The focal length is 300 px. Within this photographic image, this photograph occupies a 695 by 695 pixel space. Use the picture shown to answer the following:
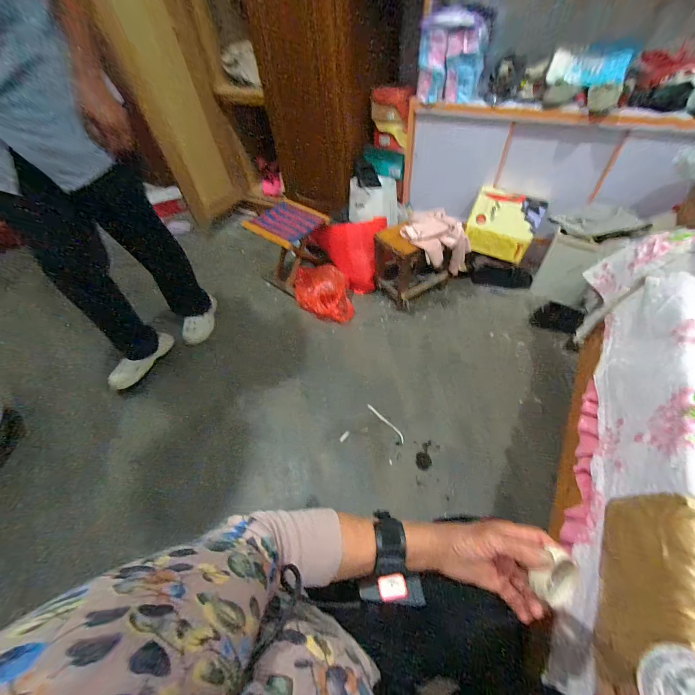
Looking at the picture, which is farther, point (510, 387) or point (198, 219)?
point (198, 219)

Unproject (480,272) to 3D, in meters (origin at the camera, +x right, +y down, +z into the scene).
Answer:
(0.608, -0.344, 1.358)

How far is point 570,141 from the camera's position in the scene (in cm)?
109.0

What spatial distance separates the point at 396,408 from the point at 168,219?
1.62 m

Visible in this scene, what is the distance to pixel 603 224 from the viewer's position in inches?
44.10

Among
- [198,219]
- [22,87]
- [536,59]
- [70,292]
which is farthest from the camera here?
[198,219]

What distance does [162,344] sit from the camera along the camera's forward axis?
120.4 centimetres

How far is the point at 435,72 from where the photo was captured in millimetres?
1102

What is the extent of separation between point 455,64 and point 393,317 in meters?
0.93

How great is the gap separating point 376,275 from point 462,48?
813mm

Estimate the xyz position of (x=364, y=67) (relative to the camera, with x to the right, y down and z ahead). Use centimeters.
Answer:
(7.0, -118.1, 125.3)

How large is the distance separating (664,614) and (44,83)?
1.40 m

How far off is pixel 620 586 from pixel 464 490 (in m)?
0.47

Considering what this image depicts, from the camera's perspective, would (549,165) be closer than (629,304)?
No

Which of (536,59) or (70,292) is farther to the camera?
(536,59)

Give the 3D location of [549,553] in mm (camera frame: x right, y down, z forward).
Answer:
(208, 213, 307)

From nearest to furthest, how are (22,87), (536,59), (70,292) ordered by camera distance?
1. (22,87)
2. (70,292)
3. (536,59)

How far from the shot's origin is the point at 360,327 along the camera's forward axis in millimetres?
1256

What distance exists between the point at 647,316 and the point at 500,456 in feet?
1.75

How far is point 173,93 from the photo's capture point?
1.44 metres

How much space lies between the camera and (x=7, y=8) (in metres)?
0.58

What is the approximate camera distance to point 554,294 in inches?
49.22

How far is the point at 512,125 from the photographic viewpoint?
1.11 m
